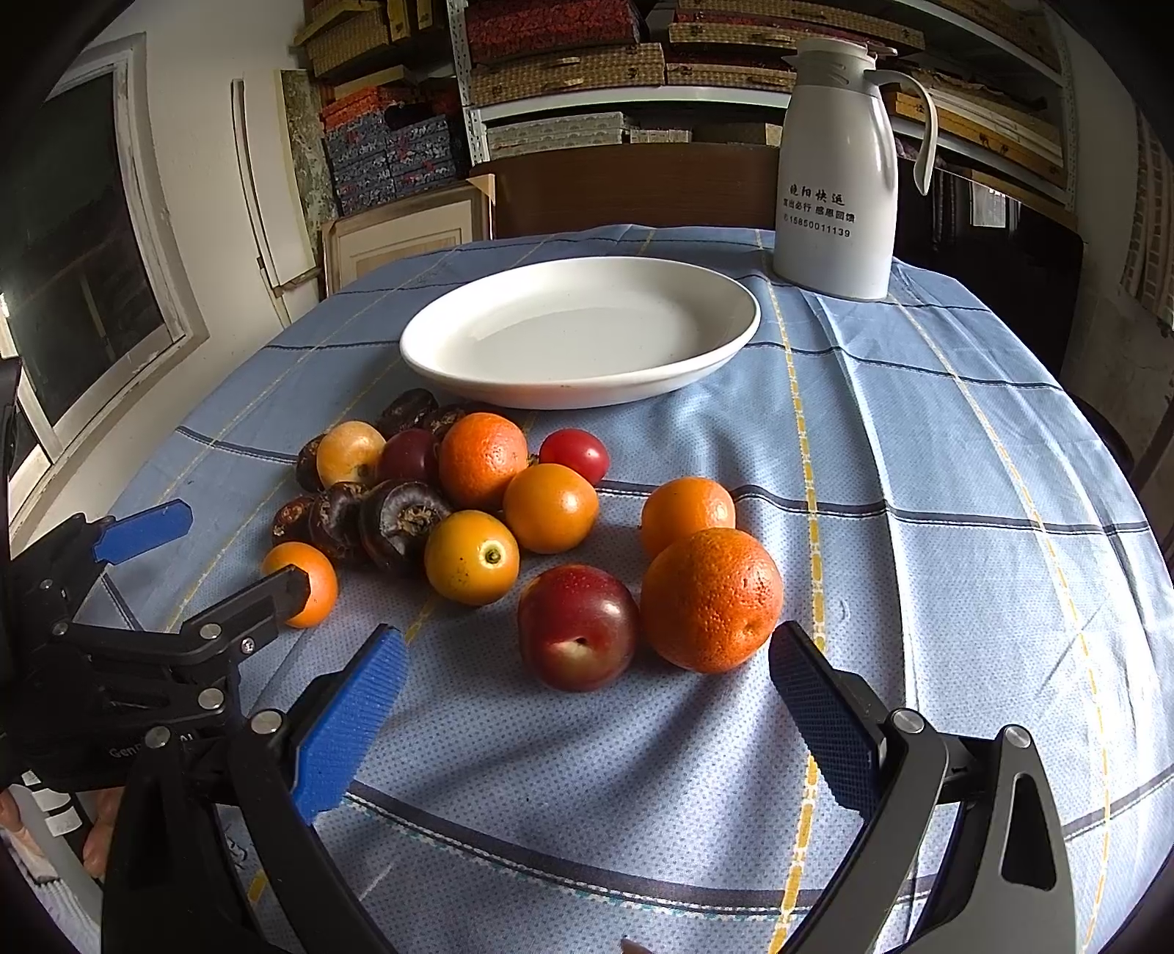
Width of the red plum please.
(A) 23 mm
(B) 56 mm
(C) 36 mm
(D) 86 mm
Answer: (C)
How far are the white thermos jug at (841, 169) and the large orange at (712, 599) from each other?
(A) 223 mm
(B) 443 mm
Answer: (B)
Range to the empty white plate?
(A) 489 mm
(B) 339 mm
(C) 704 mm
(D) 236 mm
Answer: (D)
